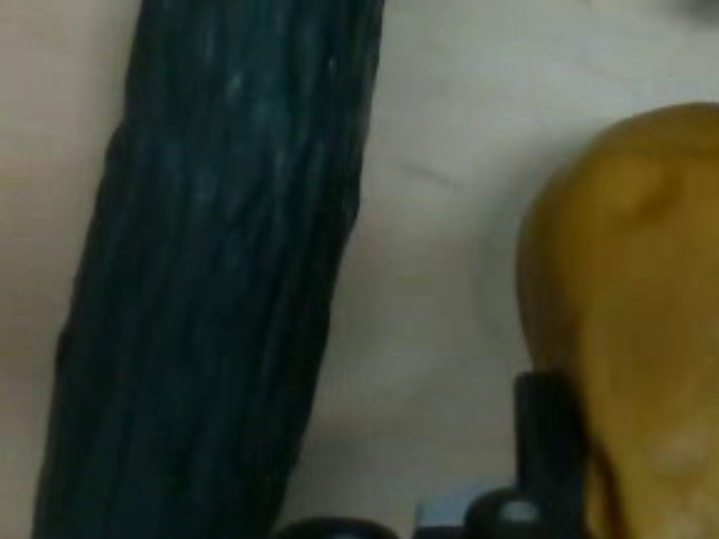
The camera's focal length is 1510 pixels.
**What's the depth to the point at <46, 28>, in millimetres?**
Approx. 230 millimetres.

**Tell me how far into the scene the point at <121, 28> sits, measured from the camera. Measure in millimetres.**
Approx. 229 millimetres.

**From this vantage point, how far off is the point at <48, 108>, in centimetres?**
Approx. 22.9 centimetres.

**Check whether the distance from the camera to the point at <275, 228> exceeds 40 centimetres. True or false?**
False.

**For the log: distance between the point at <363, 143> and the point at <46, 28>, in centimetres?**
Approx. 5.8 centimetres.

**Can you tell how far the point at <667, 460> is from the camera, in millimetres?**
Approx. 165 millimetres.

